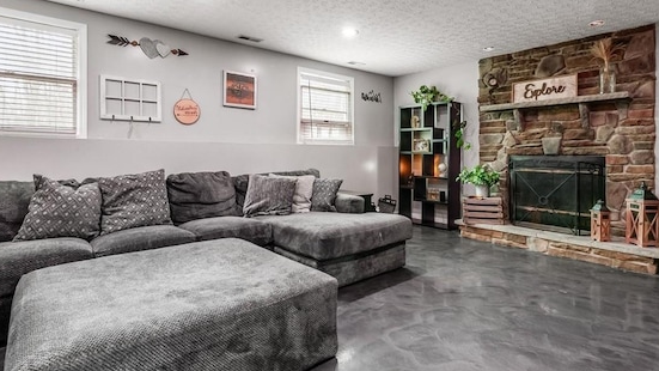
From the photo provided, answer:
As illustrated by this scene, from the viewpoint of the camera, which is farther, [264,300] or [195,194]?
[195,194]

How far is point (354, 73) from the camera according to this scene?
5.67 metres

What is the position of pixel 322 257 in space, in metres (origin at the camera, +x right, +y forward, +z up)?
(-0.05, 2.94, -0.57)

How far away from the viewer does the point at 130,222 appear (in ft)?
9.98

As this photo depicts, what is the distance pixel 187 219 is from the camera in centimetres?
351

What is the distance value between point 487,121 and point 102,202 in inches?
182

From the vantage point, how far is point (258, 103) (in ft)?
15.2

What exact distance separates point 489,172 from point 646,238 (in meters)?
1.81

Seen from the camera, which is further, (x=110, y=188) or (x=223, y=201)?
(x=223, y=201)

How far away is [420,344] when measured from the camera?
2096mm

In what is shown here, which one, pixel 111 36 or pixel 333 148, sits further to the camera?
pixel 333 148

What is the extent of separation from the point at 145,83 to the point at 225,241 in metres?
2.13

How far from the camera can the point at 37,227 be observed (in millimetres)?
2658

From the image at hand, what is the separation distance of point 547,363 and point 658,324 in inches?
41.4

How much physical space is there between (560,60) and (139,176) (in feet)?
15.5

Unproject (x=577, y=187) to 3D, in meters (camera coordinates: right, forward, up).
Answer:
(2.89, 4.15, -0.02)

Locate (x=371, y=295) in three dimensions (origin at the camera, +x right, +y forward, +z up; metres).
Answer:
(0.33, 2.88, -0.85)

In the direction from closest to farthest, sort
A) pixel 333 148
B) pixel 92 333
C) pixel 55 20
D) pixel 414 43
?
1. pixel 92 333
2. pixel 55 20
3. pixel 414 43
4. pixel 333 148

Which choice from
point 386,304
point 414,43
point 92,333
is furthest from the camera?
point 414,43

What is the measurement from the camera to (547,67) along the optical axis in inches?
171

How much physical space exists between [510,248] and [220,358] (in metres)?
3.81

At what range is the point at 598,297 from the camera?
2.75 m

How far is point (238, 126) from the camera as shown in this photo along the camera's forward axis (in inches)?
176
